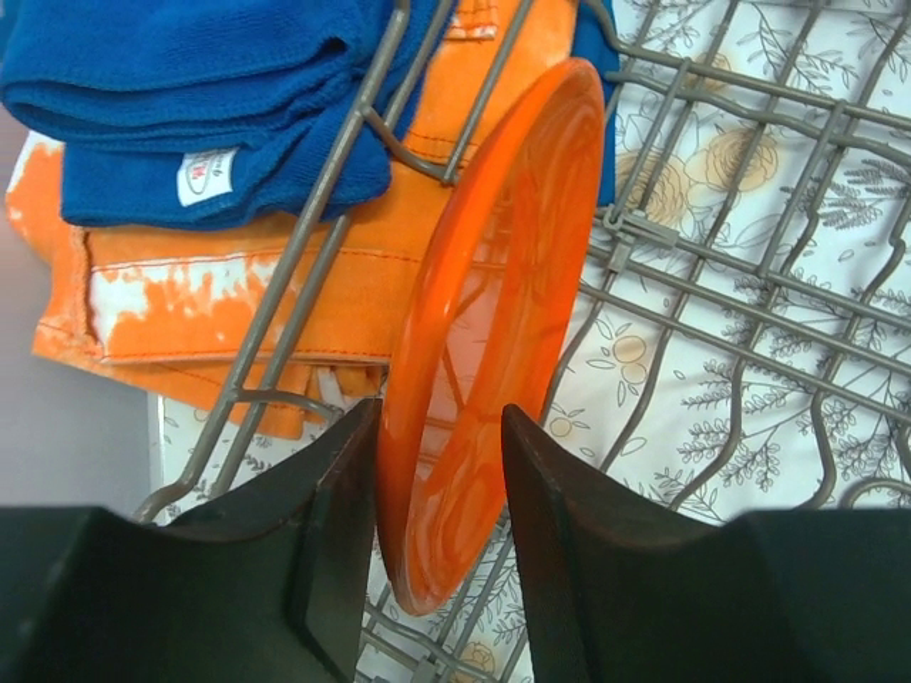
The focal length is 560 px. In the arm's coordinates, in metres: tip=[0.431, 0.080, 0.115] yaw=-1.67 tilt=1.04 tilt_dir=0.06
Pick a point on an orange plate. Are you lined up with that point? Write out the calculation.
Orange plate: at (494, 290)
Where the gripper would land, going straight down: (439, 414)
Offset right in the image ≈ 0.009 m
Offset up in the image ≈ 0.040 m
Image right, in the arm's axes = (cos(yaw), sin(yaw)) = (cos(-1.67), sin(-1.67)) = (-0.099, -0.995)
Image up, in the arm's axes = (-sin(yaw), cos(yaw)) = (0.995, -0.099)
Move = offset right × image right + offset up × image up = 0.009 × (-0.099, -0.995) + 0.040 × (0.995, -0.099) = (0.039, -0.013) m
New position = tip + move = (0.431, 0.080) + (0.039, -0.013) = (0.470, 0.067) m
Distance to move = √(0.039² + (-0.013)²) = 0.041 m
Lined up (within 0.02 m)? 0.041 ≥ 0.02, so no
